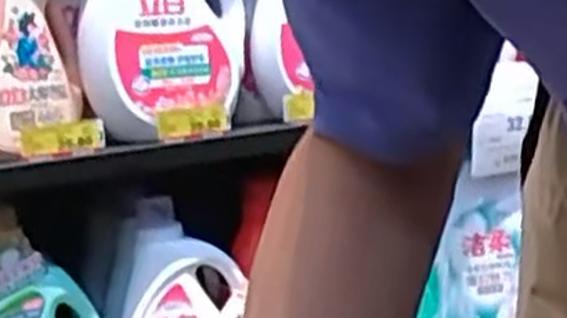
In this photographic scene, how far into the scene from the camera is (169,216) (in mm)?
1245

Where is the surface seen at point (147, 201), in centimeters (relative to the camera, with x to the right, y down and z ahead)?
(-17.1, 5.3, 124.6)

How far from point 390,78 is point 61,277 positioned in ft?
2.815

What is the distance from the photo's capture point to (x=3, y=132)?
109.6cm

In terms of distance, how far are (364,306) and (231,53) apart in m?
0.860

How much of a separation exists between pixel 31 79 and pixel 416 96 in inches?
32.14

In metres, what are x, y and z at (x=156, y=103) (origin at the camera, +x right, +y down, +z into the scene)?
(-0.150, -0.066, 1.173)

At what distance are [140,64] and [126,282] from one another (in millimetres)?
280

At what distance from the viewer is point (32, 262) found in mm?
1147

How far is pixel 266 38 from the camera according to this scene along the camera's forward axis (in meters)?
1.278

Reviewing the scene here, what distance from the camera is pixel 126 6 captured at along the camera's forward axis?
46.00 inches

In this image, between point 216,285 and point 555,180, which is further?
point 216,285

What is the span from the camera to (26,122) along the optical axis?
3.683ft

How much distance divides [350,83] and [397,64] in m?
0.036

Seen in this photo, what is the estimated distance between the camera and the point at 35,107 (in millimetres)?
1134

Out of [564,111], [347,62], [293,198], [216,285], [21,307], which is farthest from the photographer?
[216,285]

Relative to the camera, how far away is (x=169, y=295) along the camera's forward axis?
1.219m

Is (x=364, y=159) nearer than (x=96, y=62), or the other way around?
(x=364, y=159)

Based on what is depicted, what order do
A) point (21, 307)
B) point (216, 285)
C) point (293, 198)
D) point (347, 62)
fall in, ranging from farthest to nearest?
point (216, 285) → point (21, 307) → point (293, 198) → point (347, 62)

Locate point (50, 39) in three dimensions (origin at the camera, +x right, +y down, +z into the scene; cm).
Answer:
(-27.6, -14.2, 116.3)

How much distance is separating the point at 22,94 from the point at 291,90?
0.337 metres

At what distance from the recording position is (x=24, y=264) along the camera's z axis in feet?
3.733

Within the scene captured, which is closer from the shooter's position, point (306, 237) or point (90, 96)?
point (306, 237)
